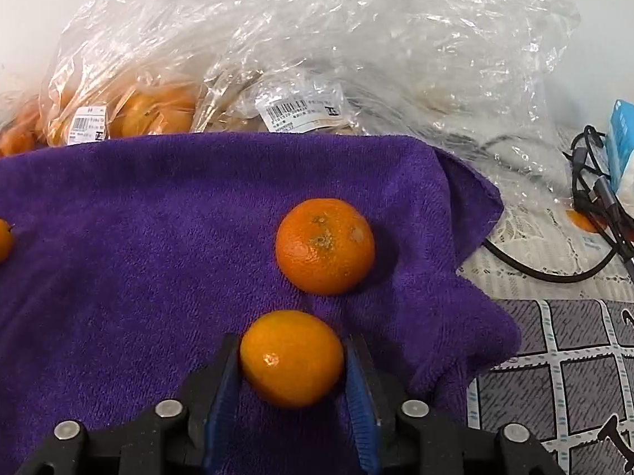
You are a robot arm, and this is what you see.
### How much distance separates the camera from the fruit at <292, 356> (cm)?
about 10.0 cm

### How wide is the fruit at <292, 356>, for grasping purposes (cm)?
about 3.2 cm

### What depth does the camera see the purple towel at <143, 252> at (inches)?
about 6.6 in

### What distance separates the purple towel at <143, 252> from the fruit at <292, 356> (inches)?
about 4.2 in

